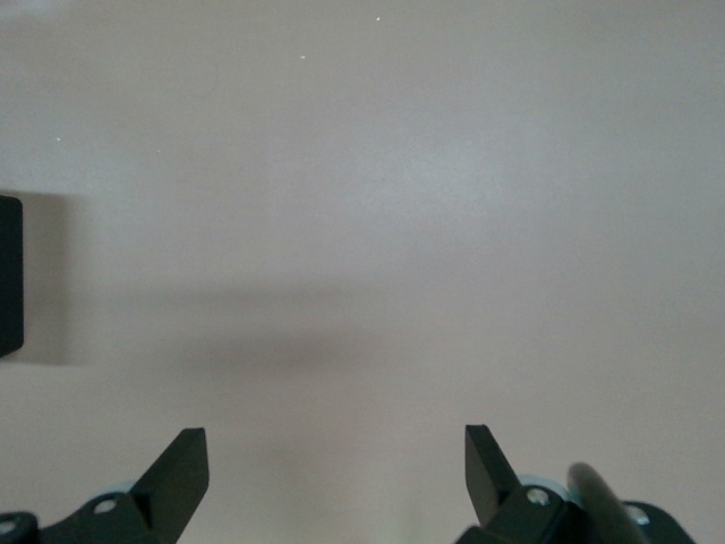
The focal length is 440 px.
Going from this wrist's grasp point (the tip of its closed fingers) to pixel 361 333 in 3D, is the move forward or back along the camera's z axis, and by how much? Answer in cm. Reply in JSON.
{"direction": "forward", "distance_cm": 47.9}

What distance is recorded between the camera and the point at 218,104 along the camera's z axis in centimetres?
60.5

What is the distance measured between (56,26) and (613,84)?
0.77m

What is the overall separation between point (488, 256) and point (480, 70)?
0.839 ft

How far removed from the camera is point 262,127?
1.996ft

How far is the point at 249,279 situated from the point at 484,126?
0.40m

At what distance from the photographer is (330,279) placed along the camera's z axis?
633 millimetres

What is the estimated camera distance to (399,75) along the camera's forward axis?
0.60 metres

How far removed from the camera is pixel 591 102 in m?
0.60

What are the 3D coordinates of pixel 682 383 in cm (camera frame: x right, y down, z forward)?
(47.2, 16.4, 64.6)

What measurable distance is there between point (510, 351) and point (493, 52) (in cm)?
42.1

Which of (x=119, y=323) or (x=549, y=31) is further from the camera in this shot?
(x=119, y=323)

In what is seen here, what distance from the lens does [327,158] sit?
61.3 centimetres

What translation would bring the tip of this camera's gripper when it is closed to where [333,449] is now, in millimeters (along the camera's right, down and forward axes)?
(-38, 207, 501)

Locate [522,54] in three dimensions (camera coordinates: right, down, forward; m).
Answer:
(0.215, -0.298, 0.593)

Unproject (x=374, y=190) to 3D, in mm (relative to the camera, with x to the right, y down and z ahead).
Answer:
(13, -116, 618)

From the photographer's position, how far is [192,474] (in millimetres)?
139

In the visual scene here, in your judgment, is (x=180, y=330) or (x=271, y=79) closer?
(x=271, y=79)

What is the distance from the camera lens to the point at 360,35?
1.942 ft

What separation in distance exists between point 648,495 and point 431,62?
722 mm

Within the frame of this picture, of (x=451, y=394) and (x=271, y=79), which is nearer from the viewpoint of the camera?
(x=271, y=79)

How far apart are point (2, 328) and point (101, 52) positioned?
1.325 feet

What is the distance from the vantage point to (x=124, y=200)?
622 mm

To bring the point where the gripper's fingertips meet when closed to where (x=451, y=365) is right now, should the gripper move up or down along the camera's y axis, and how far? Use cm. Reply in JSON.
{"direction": "down", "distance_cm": 7.6}

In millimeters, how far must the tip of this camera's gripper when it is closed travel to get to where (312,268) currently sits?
477
